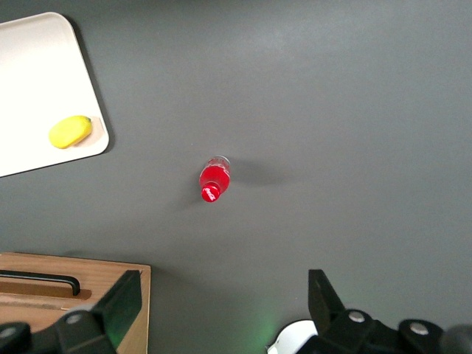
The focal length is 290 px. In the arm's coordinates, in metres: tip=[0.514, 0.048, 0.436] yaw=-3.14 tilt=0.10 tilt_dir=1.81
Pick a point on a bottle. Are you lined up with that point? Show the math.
Bottle: pixel (215, 173)
Going straight down, the gripper lands at: (230, 154)
Error right in the picture ≈ -0.023 m
Error up in the picture ≈ -0.013 m
Picture right, in the arm's axes = (cos(yaw), sin(yaw)) = (cos(-3.14), sin(-3.14)) = (-1.000, -0.002)
Picture up, in the arm's axes = (-sin(yaw), cos(yaw)) = (0.002, -1.000)
Move = error right × picture right + error up × picture up = -0.023 × (-1.000, -0.002) + (-0.013) × (0.002, -1.000) = (0.023, 0.013) m
Goal = tip + move = (0.514, 0.048) + (0.023, 0.013) = (0.537, 0.061) m
Length of the move = √(0.023² + 0.013²) = 0.026 m
Lined up (within 0.02 m)? 0.026 ≥ 0.02, so no
